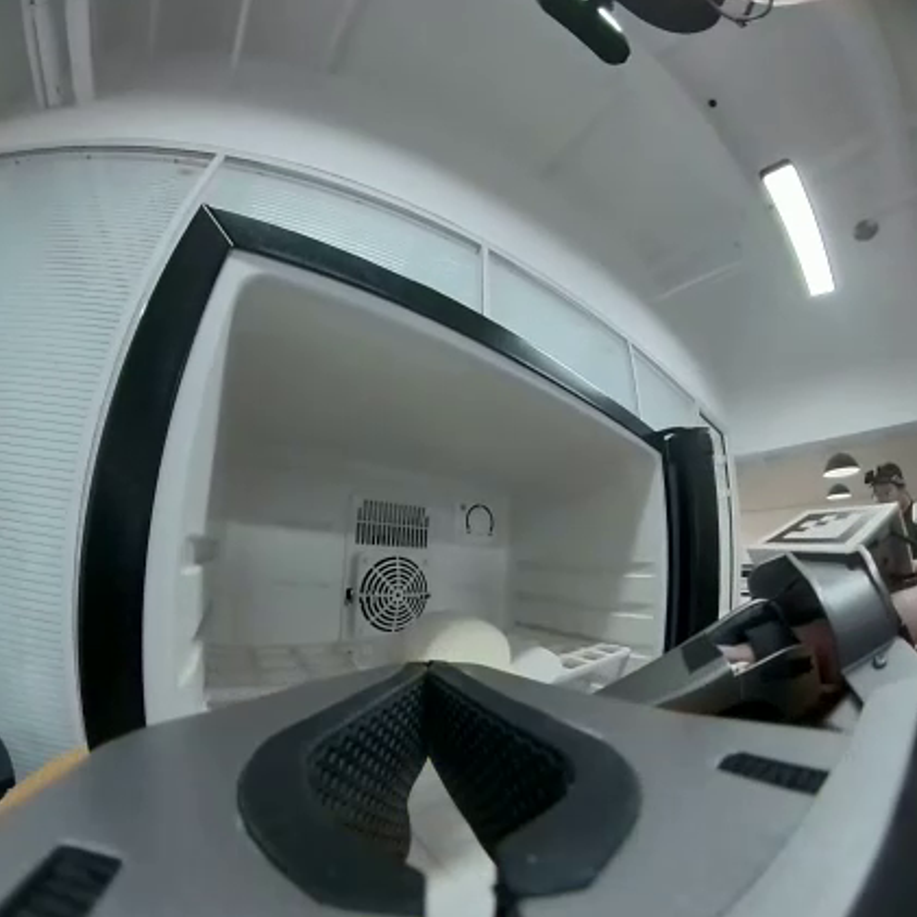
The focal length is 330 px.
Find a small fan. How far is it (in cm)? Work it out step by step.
Position in the image: (390, 591)
Edges: (364, 615), (423, 570)
Size in the image = √((423 - 364)² + (615 - 570)²) = 74 px
Actual size ≈ 7.7 cm
Depth = focal length × actual size / size in the image = 330 × 7.7 / 74 = 34.3 cm
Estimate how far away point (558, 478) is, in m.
0.35
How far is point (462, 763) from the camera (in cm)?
8.3
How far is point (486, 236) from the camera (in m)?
1.20
